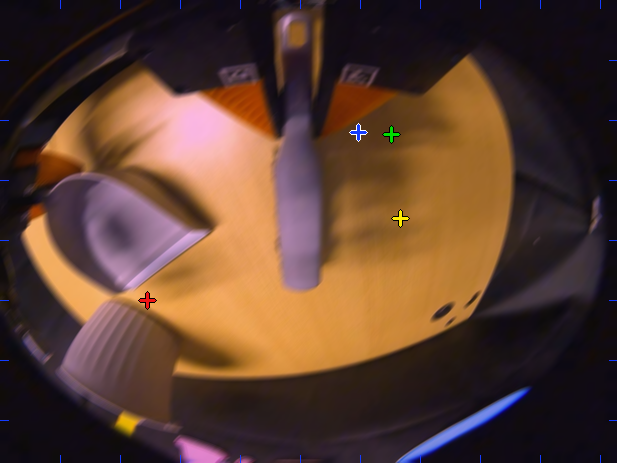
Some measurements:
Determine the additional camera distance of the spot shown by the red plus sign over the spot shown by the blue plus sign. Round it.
7 centimetres
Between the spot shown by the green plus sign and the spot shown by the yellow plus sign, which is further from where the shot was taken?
The spot shown by the yellow plus sign
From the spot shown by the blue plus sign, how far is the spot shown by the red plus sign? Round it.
39 centimetres
